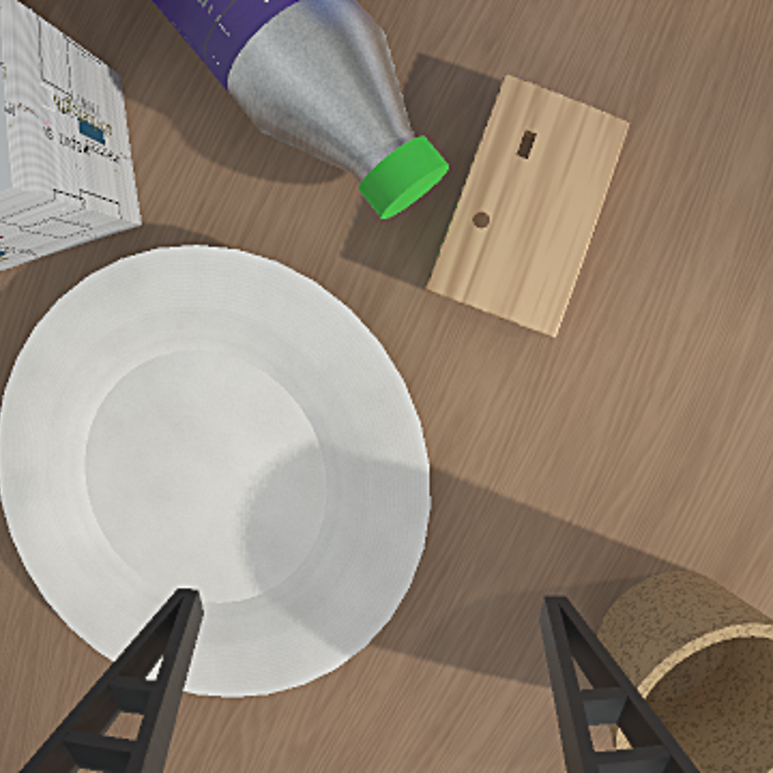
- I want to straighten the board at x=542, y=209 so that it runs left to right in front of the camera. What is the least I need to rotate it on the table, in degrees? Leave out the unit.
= 70
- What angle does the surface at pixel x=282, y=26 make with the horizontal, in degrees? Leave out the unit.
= 1
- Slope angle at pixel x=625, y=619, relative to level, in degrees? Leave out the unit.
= 84
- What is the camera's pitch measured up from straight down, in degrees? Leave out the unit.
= 7
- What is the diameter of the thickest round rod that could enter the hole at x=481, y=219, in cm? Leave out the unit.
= 0.6
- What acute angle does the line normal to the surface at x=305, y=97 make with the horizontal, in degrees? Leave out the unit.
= 57
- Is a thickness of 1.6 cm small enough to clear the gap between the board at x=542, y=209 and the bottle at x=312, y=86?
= No.
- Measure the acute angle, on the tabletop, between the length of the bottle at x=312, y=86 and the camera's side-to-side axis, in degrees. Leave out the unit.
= 52
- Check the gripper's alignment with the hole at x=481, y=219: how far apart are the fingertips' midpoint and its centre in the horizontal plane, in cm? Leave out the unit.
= 9.1
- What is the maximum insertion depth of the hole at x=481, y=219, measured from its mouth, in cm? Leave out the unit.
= 0.4
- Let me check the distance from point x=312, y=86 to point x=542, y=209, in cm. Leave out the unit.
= 9.4
